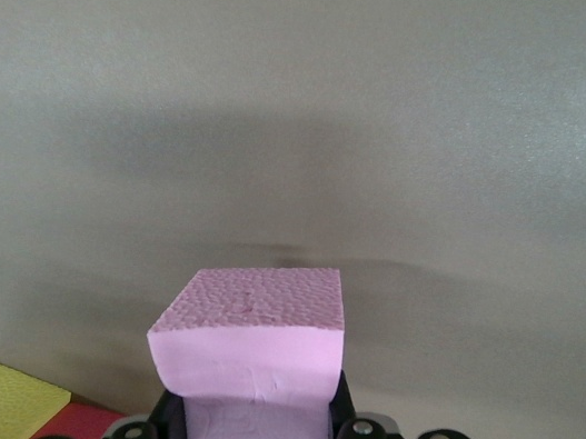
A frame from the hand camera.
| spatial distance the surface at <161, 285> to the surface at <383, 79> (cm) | 15.8 |
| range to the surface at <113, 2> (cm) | 21.5 |
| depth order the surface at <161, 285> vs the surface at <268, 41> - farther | surface at <161, 285> |
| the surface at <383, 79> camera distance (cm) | 20.2 |
